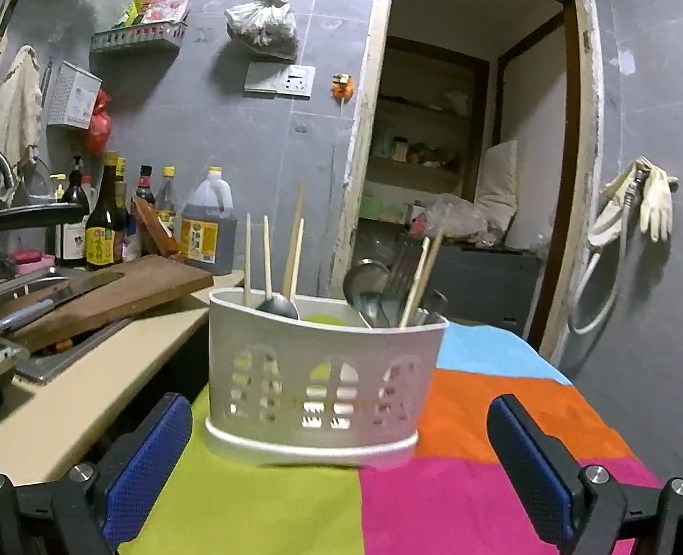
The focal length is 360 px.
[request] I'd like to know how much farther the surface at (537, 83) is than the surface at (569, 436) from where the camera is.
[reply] Approx. 1077 mm
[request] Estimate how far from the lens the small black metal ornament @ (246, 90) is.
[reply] Can't see any small black metal ornament
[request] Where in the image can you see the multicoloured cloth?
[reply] (451, 530)
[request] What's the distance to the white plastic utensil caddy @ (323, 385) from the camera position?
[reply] Approx. 243 mm
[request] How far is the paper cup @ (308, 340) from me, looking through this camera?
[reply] No paper cup in this image
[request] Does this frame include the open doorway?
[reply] Yes
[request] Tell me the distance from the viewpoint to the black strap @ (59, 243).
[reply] Not in frame
